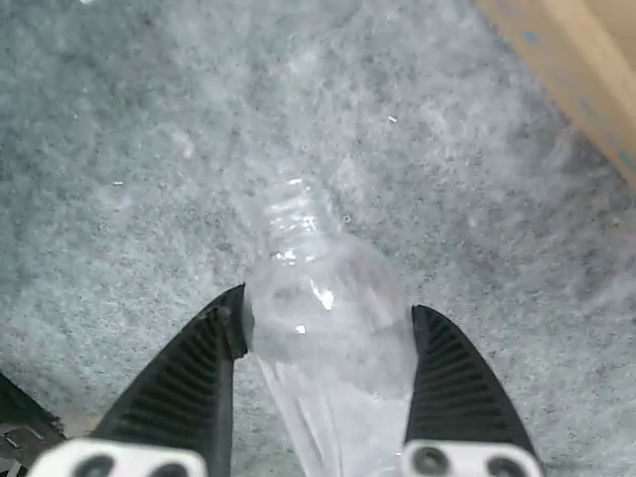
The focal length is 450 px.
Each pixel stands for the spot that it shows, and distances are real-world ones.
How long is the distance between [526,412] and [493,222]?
0.352ft

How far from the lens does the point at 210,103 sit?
0.145 meters

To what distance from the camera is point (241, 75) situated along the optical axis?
14.1 centimetres

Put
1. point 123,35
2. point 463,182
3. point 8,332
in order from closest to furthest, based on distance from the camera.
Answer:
point 123,35 → point 463,182 → point 8,332

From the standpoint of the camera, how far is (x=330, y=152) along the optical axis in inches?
6.03

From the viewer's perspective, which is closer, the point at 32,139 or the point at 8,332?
the point at 32,139

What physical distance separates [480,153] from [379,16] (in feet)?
0.184

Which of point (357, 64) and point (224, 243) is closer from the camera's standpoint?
point (357, 64)

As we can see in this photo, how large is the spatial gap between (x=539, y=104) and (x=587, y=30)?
2.66 inches

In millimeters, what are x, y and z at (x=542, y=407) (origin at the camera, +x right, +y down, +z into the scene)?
(101, 80, 213)

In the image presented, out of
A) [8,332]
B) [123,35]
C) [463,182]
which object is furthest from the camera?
[8,332]

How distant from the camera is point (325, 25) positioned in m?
0.134

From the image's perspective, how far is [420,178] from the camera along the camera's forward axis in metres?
0.159

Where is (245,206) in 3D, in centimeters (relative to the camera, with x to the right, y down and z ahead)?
(-3.0, -1.2, 16.2)

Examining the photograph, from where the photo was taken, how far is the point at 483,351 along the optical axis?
7.74 inches

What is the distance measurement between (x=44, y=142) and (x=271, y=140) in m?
0.078

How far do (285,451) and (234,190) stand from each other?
145 mm

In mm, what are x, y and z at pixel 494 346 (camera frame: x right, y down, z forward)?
(72, 47, 195)

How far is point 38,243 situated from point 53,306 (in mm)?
31

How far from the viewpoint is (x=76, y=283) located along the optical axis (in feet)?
0.598

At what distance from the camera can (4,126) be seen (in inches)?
5.94

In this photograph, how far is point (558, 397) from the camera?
0.209m

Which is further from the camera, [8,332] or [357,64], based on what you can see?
[8,332]
